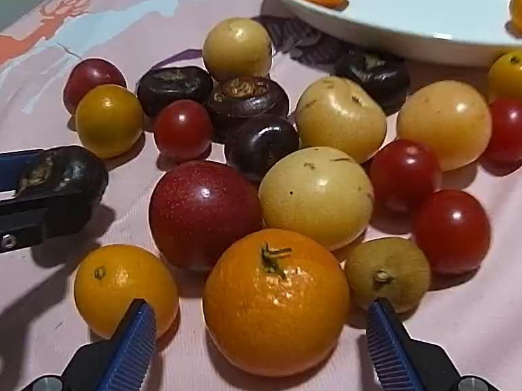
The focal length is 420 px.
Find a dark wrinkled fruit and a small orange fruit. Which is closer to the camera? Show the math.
Dark wrinkled fruit: pixel (261, 141), depth ≈ 17.6 cm
Small orange fruit: pixel (277, 293), depth ≈ 11.1 cm
Compare the depths: 11.1 < 17.6
Closer to the camera: small orange fruit
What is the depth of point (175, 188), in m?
0.141
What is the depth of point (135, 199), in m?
0.193
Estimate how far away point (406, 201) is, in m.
0.149
